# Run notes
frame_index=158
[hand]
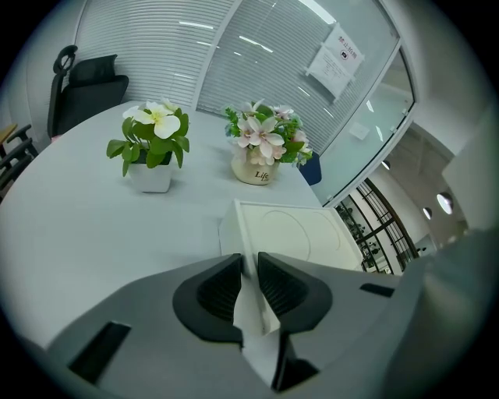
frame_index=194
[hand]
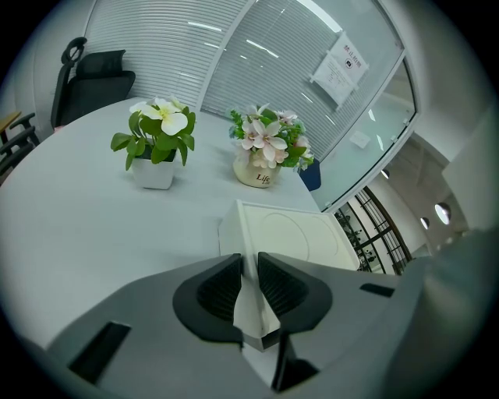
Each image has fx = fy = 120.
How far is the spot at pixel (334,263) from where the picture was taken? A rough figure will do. Approximately 6 in.
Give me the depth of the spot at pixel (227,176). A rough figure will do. Approximately 11 in.
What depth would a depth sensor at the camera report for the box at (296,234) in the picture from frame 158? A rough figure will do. 6 in, roughly.
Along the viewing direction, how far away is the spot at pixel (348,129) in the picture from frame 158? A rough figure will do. Around 30 in.
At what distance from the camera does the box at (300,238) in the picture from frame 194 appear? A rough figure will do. Approximately 6 in.
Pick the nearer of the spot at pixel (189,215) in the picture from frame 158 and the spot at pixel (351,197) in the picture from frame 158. Should be the spot at pixel (189,215) in the picture from frame 158.
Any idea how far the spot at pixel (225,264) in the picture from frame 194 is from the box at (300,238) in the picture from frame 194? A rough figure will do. Roughly 5 in in a straight line.
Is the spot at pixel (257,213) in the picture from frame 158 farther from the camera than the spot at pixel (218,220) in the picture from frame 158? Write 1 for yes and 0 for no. 0
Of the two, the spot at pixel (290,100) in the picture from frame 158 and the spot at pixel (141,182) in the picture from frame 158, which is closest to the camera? Going with the spot at pixel (141,182) in the picture from frame 158.
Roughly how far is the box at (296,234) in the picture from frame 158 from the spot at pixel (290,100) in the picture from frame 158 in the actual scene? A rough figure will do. Just about 33 in.
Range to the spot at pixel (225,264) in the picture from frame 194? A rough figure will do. 3 in, roughly.
